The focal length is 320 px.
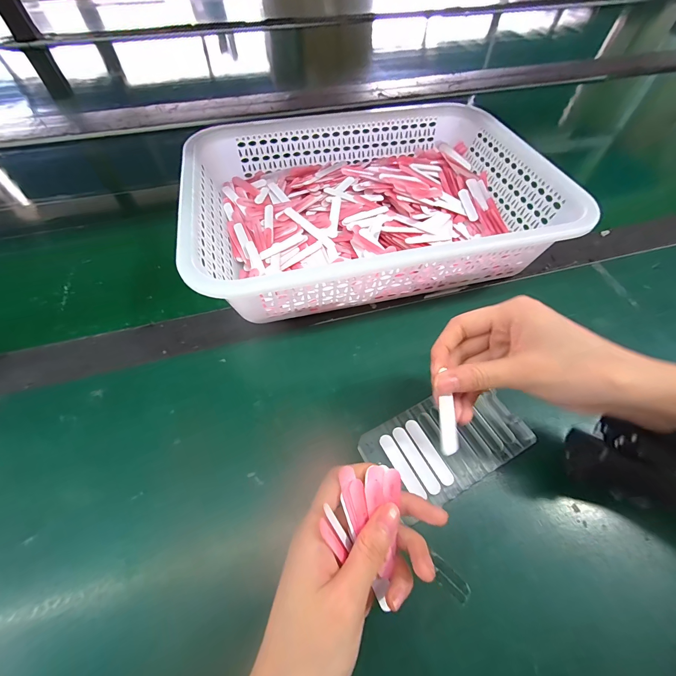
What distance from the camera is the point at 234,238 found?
1.138 feet

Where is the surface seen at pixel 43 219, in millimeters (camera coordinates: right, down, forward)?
(-366, -147, 393)

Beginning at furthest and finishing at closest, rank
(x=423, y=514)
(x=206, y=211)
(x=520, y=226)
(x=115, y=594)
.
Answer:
(x=520, y=226) → (x=206, y=211) → (x=115, y=594) → (x=423, y=514)

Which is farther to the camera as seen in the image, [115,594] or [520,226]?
[520,226]

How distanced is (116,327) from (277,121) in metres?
0.287

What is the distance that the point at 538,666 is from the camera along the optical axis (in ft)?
0.610

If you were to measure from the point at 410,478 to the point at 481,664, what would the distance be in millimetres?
104

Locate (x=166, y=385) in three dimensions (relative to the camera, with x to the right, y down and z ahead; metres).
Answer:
(-0.147, 0.041, 0.270)

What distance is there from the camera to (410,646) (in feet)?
0.622

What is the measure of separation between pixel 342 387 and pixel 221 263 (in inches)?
6.41

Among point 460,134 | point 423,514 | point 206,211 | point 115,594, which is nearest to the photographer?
point 423,514

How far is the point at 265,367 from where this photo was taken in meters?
0.281

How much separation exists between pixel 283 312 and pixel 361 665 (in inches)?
9.56

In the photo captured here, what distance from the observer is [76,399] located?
0.262 metres

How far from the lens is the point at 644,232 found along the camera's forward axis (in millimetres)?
391

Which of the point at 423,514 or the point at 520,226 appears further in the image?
the point at 520,226

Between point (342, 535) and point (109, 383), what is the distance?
229mm

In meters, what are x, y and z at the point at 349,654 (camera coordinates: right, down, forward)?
(0.005, 0.138, 0.137)

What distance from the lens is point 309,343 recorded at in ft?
0.959

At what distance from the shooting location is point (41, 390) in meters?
0.267

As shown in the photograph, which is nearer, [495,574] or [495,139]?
[495,574]

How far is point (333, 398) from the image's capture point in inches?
10.51

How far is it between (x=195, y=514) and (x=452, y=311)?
10.92 inches
